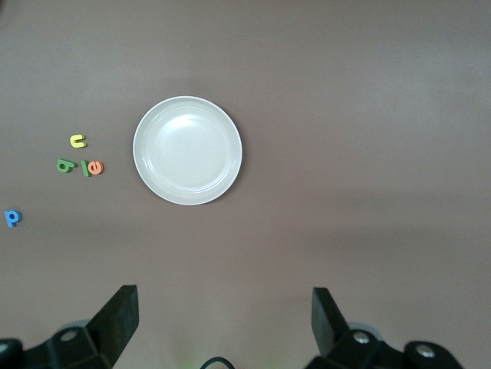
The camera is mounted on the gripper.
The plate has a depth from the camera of 22.0 in.
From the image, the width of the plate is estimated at 7.9 in.
